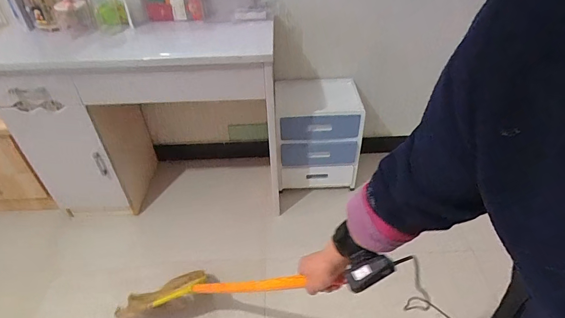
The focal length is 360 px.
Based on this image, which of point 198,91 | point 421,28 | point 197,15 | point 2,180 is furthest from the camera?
point 421,28

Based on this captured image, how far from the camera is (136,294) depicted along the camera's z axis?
3.836 feet

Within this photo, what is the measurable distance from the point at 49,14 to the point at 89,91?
0.254 m

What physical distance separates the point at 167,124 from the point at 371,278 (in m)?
1.203

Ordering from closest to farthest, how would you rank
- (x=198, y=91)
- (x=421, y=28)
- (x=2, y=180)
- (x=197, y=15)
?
(x=198, y=91) → (x=197, y=15) → (x=2, y=180) → (x=421, y=28)

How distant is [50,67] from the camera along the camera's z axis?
0.970 m

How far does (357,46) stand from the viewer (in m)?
1.617

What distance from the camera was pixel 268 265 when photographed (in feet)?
4.289

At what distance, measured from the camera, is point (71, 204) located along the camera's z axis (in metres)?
1.308

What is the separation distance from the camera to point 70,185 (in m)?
1.244

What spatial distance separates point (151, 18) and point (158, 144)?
599 millimetres

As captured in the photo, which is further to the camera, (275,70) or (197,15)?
(275,70)

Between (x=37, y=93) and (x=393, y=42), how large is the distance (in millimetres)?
1383

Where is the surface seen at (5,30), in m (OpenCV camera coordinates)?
(-1.032, -0.476, 1.325)

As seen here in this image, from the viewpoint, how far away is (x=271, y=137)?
132.6 cm

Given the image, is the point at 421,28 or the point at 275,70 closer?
the point at 275,70

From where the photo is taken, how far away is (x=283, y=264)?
130.1 centimetres

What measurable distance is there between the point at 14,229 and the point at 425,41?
1.918 m

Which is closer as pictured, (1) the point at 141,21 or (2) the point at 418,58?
(1) the point at 141,21

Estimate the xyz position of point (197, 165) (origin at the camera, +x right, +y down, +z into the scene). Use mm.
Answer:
(-393, 32, 1639)

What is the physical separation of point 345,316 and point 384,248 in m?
0.759

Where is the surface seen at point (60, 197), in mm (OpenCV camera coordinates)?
(-803, 137, 1285)

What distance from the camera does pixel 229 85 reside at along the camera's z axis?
107.5cm
